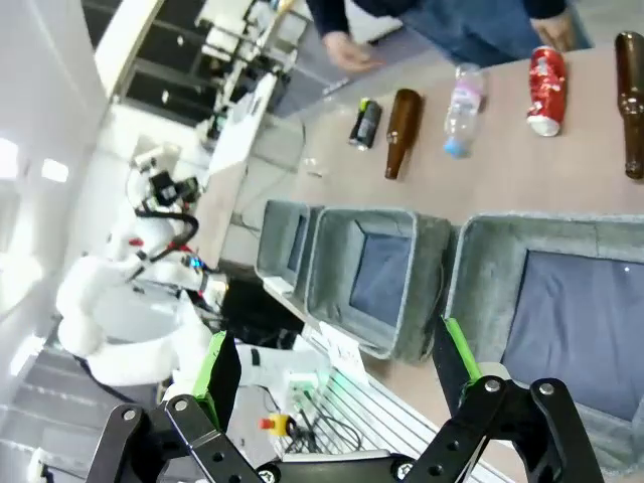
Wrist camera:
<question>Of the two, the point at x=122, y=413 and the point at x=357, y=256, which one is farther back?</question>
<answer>the point at x=357, y=256</answer>
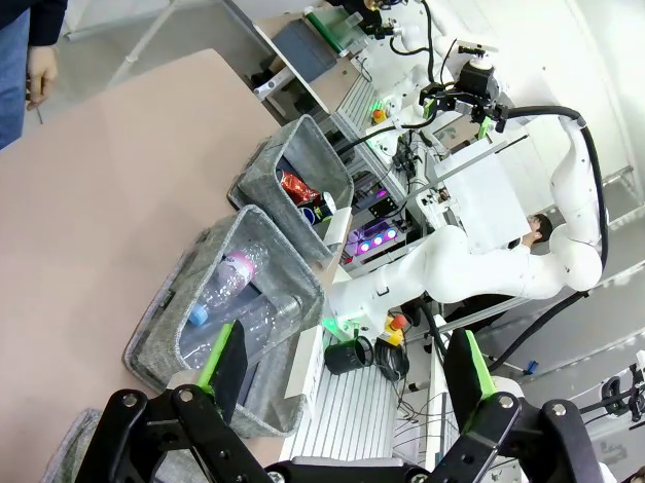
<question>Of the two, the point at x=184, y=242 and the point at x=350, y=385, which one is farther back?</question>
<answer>the point at x=350, y=385</answer>
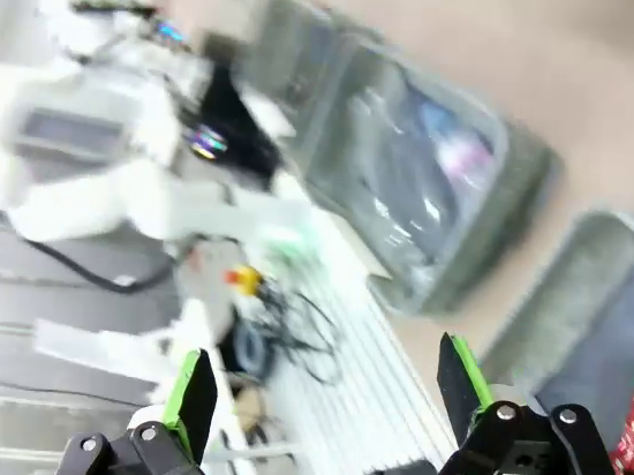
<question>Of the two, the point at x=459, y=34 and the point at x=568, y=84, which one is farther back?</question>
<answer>the point at x=459, y=34</answer>
